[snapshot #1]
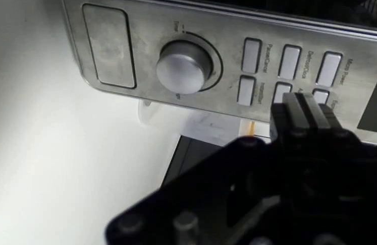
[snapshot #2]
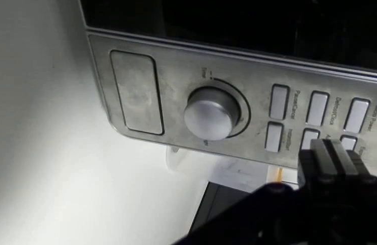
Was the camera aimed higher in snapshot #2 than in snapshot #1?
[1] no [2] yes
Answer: 2
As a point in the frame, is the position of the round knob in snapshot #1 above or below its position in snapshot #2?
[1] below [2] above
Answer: 2
